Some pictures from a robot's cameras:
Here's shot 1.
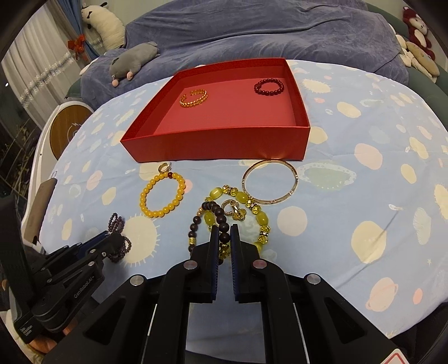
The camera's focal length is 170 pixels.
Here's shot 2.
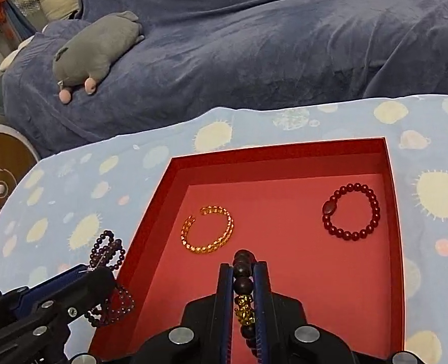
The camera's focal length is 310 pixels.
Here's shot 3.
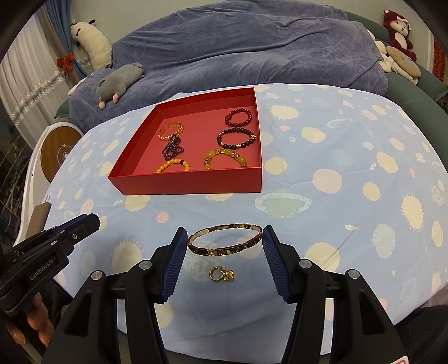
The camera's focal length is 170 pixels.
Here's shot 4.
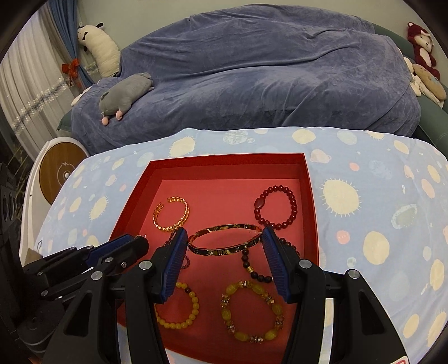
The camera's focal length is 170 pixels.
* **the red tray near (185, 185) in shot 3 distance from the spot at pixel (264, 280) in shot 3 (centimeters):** 16
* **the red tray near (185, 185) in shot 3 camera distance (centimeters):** 23
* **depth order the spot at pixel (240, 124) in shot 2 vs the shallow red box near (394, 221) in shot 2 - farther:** spot at pixel (240, 124) in shot 2
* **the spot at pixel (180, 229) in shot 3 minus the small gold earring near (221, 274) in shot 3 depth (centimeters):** -6
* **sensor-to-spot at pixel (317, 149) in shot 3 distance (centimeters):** 26
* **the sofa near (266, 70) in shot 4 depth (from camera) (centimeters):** 75
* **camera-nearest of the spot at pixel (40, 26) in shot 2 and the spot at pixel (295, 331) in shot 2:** spot at pixel (295, 331) in shot 2
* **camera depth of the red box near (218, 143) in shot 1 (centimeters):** 19
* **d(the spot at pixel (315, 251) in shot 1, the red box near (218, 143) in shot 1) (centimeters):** 15
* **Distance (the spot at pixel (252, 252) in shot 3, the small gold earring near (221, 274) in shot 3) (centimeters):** 4
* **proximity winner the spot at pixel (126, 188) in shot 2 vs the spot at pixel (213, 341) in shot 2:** spot at pixel (213, 341) in shot 2
